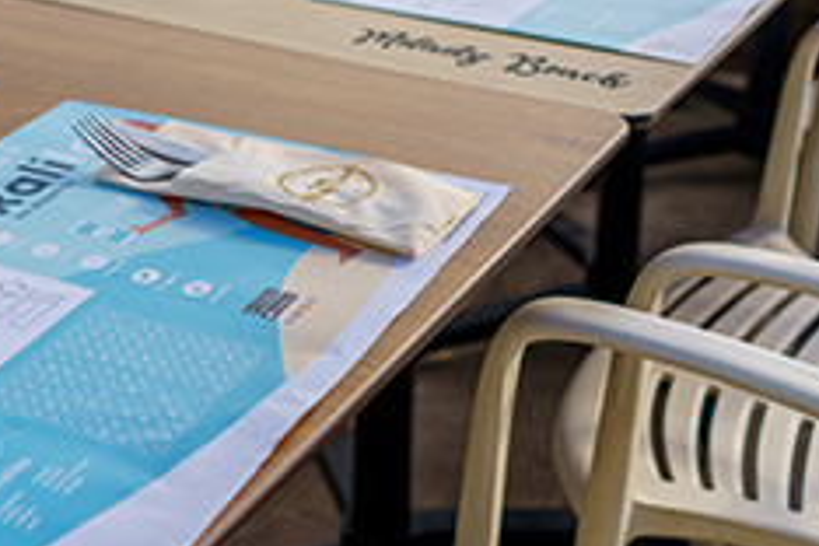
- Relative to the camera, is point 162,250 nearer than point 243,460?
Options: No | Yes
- No
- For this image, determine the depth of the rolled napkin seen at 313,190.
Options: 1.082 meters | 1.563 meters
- 1.082 meters
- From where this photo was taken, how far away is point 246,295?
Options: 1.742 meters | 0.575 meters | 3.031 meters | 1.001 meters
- 1.001 meters
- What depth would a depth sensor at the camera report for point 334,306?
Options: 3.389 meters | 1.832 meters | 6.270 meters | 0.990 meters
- 0.990 meters
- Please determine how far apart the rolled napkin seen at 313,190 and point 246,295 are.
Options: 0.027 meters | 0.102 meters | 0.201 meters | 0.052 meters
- 0.102 meters
